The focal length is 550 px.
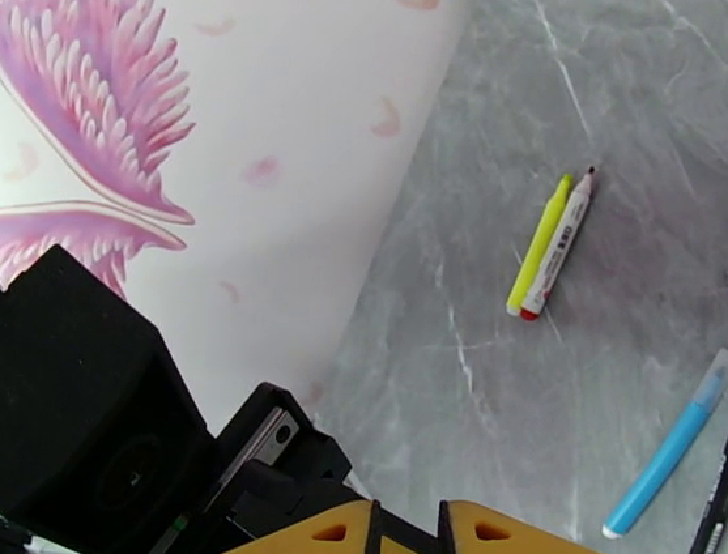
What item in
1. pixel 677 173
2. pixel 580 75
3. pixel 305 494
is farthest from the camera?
pixel 580 75

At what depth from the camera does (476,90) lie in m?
0.62

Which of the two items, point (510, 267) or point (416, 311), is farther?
point (416, 311)

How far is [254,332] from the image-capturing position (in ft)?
2.47

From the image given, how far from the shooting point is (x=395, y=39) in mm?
734

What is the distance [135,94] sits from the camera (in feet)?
2.09

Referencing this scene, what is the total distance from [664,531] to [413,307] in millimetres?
376

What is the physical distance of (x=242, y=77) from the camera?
68.0 centimetres

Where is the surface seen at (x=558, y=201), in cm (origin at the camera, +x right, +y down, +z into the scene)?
(15.6, -6.0, 42.4)

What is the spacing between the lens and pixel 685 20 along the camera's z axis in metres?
0.35

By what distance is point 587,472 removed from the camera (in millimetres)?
330

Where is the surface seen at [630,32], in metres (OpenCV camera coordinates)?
(0.231, -0.213, 0.406)

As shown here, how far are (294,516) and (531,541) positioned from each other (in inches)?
2.85

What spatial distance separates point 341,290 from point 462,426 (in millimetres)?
352

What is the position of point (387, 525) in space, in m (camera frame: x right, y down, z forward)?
(0.005, 0.060, 0.124)

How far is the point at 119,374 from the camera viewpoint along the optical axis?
0.241 feet

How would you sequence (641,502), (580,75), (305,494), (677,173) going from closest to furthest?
(305,494) < (641,502) < (677,173) < (580,75)

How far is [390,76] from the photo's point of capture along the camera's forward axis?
2.439 ft

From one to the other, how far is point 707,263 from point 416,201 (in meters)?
0.41

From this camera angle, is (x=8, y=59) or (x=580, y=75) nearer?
(x=580, y=75)

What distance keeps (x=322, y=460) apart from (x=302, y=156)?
605 mm

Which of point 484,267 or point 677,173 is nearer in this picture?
point 677,173

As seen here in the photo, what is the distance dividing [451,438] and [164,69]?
0.56 meters
